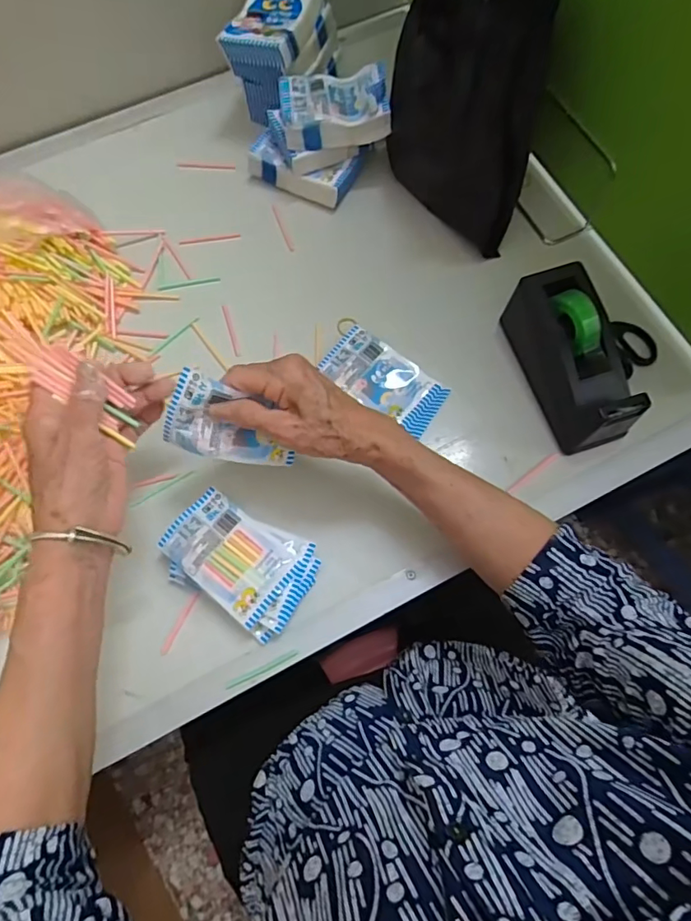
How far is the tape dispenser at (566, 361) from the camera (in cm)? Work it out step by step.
Opposite edges: (530, 275), (613, 441)
Physical size ≈ 16.0 cm
Apparent size = √((613 - 530)² + (441 - 275)²) = 186 px
Focal length ≈ 520 px
Distance from the camera = focal length × physical size / apparent size = 520 × 16.0 / 186 = 44.7 cm
